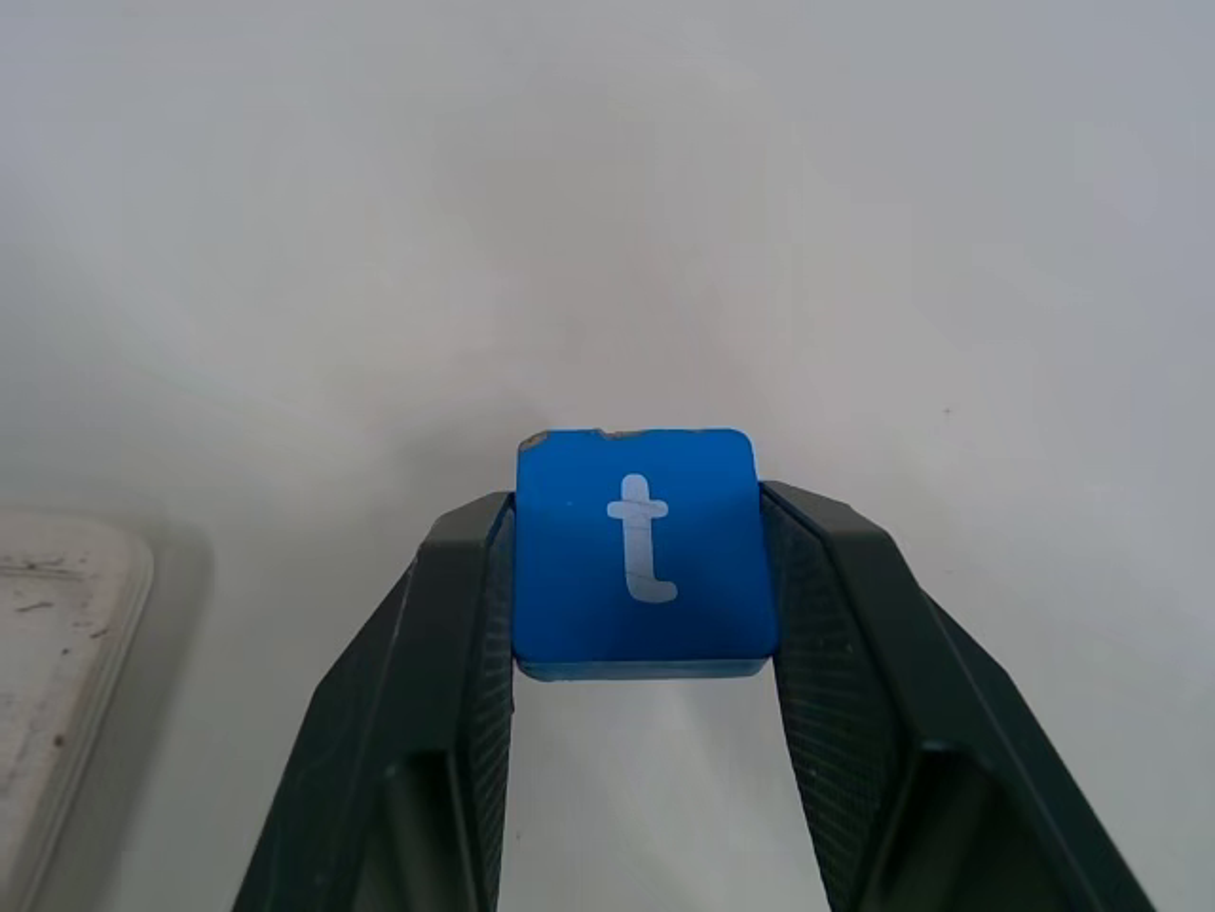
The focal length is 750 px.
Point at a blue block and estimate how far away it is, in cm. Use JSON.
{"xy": [642, 580], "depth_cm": 9.1}
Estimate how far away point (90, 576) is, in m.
0.128
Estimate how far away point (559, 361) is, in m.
0.155
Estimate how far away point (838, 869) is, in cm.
7.0
